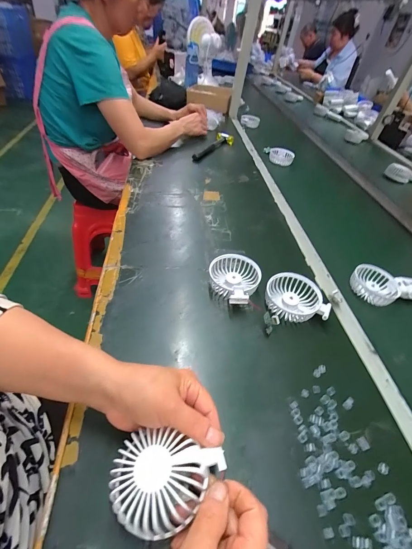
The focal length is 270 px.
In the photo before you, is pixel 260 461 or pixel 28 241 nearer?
pixel 260 461

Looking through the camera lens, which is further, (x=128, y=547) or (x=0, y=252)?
(x=0, y=252)

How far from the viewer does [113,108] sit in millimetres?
740

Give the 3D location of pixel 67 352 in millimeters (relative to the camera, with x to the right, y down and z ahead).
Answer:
(-140, 78, 273)

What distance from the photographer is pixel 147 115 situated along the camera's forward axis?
1.100m

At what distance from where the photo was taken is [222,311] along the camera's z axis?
1.466 feet

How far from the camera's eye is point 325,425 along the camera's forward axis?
0.331m

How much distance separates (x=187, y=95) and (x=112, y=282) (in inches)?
48.53

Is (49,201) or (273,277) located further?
(49,201)

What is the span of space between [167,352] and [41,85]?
2.908 ft

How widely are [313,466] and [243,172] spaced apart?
78.7 cm

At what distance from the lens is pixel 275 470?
0.296 meters

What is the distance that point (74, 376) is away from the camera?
0.871 ft

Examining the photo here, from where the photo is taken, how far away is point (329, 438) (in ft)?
1.054

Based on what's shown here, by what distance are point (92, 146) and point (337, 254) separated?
192.8cm

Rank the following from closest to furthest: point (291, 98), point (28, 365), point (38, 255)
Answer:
point (28, 365), point (38, 255), point (291, 98)

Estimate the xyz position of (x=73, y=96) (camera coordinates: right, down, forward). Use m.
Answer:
(-0.371, -0.500, 0.758)

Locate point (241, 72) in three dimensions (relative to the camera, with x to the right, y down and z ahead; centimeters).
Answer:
(15.6, -90.1, 120.5)

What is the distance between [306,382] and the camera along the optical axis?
1.208 ft

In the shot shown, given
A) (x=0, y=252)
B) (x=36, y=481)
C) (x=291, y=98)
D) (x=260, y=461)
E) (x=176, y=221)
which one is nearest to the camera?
(x=260, y=461)

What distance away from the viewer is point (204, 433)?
254mm

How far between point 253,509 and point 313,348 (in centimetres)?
24.0

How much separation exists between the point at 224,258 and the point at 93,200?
722mm
